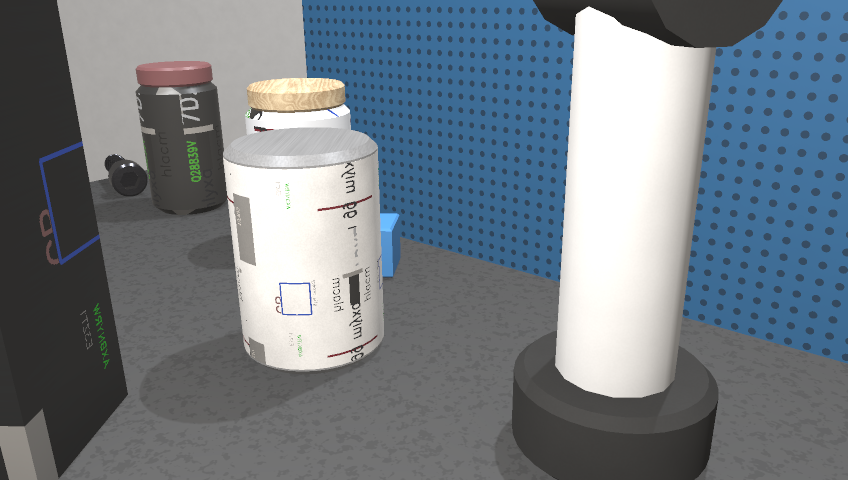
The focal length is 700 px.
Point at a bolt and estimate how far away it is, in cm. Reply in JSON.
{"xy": [125, 175], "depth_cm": 64.5}
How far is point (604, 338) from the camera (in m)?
0.26
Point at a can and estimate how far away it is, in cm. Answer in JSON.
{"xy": [307, 246], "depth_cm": 32.0}
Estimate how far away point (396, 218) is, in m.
0.47
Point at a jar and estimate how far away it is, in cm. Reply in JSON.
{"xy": [182, 136], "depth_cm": 56.5}
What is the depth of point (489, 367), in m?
0.35
